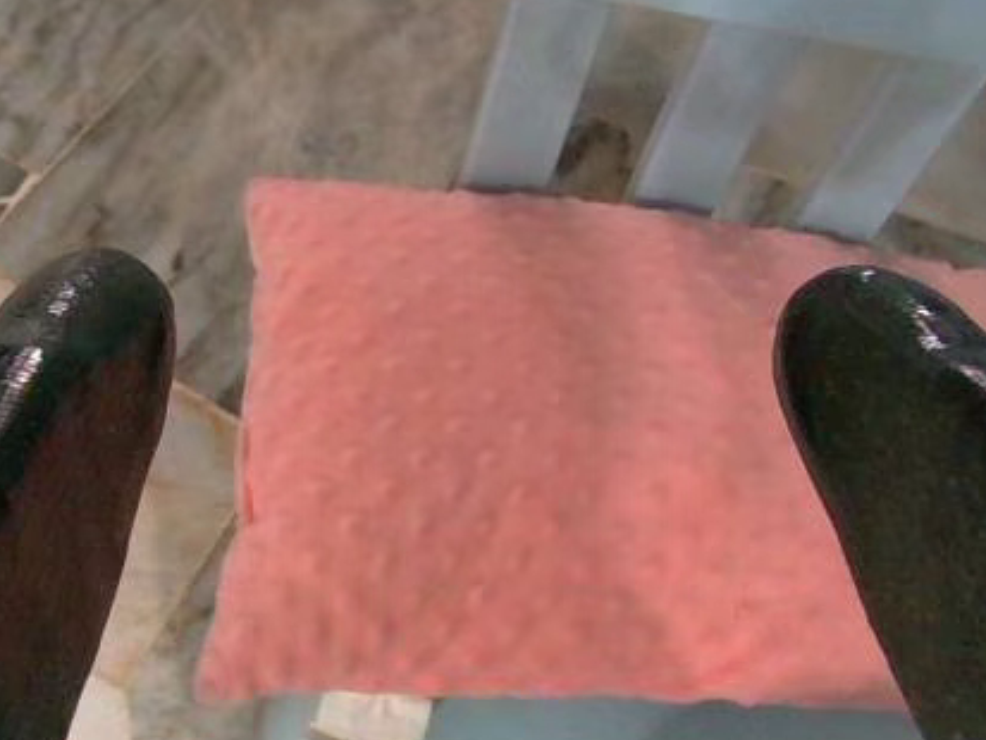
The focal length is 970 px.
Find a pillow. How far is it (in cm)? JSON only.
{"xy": [574, 483], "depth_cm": 39.9}
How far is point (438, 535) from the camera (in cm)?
39.1
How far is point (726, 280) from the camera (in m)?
0.454
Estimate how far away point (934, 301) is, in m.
0.087
